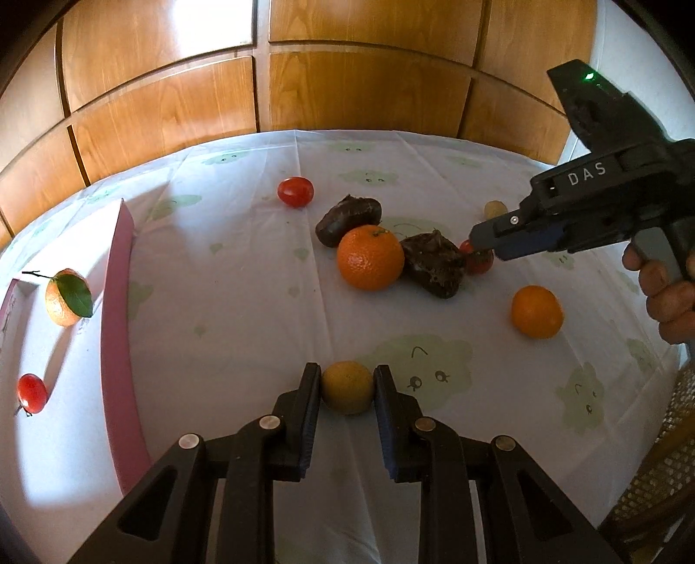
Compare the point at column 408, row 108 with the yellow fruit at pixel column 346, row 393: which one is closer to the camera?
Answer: The yellow fruit at pixel column 346, row 393, by the look of it.
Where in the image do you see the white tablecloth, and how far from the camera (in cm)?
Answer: column 243, row 313, 14.2 cm
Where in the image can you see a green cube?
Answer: This image doesn't seem to have a green cube in it.
